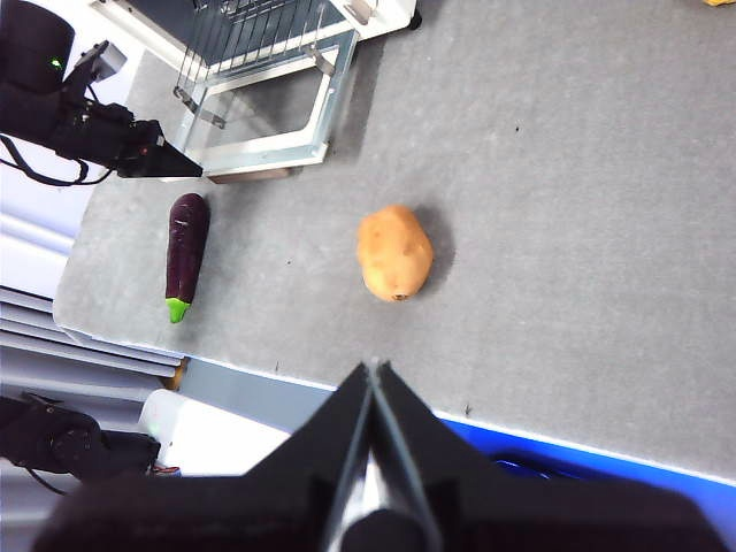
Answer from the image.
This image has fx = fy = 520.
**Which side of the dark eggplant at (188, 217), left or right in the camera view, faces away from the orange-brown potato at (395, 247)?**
left

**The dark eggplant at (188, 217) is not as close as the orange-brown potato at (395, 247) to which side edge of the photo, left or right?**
right

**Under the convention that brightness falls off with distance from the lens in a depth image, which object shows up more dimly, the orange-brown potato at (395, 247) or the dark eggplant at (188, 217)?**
the dark eggplant

